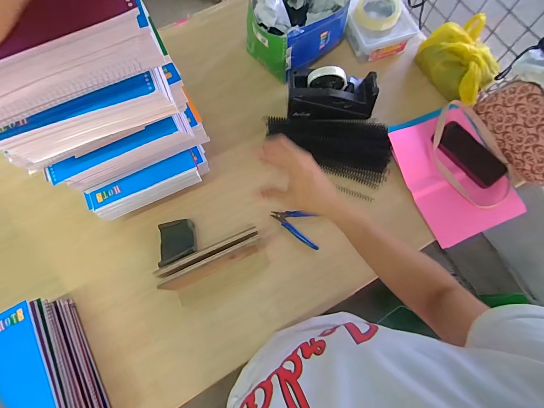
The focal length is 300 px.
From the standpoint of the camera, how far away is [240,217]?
659mm

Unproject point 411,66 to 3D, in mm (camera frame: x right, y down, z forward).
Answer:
(370, -365, 793)

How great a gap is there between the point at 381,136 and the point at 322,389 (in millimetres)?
574

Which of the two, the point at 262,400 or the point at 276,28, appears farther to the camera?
the point at 276,28

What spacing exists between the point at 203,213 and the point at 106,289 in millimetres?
251

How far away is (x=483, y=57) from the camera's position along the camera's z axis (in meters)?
0.68

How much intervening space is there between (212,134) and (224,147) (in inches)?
2.45

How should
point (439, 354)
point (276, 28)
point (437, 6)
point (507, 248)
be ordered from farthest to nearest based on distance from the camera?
point (507, 248) → point (437, 6) → point (276, 28) → point (439, 354)

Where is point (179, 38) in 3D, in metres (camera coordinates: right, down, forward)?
(-0.248, -0.446, 0.805)

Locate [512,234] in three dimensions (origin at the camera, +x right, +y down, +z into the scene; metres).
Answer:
(0.718, 0.092, 0.897)

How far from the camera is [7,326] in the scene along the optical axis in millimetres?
488

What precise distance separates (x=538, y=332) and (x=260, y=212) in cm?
48.1

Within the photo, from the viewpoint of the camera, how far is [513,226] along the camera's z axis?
875mm

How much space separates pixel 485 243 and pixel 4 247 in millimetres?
1364

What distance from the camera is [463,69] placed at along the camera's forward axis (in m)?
0.71

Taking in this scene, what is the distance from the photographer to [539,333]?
0.808 ft

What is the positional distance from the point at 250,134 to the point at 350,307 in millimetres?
520

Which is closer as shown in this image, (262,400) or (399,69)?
(262,400)

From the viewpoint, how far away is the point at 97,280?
24.49 inches

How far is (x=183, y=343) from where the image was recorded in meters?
0.59

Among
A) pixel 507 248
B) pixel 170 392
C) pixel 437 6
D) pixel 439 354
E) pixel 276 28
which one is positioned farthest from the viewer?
pixel 507 248

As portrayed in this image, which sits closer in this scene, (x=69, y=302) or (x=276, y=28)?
(x=69, y=302)

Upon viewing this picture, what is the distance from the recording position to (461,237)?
74.8cm
